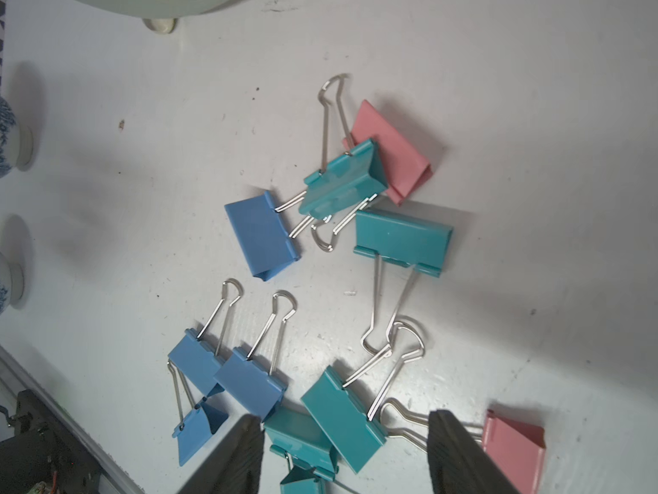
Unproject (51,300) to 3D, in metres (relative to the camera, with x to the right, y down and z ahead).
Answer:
(-0.327, 0.059, 0.325)

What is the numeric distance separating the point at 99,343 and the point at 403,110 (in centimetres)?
34.4

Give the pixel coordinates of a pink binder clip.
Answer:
(397, 145)

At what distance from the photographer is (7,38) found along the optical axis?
37.8 cm

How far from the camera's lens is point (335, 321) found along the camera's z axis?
0.579ft

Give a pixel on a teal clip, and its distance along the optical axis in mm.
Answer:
(343, 417), 159 mm

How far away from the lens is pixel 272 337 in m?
0.196

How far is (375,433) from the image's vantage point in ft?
0.509

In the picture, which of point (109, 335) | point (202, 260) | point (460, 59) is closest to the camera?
point (460, 59)

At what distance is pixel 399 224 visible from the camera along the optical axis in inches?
5.72

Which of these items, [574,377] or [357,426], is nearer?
[574,377]

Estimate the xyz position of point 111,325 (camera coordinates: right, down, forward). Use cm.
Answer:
(-21.7, 7.3, 27.5)

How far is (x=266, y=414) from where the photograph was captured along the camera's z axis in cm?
18.1

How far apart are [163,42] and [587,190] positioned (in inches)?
12.30

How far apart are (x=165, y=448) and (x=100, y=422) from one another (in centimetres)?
10.2

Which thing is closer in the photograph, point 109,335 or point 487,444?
point 487,444

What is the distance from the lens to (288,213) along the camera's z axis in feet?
0.627

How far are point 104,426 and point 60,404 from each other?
0.089m

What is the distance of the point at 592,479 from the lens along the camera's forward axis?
0.410 ft
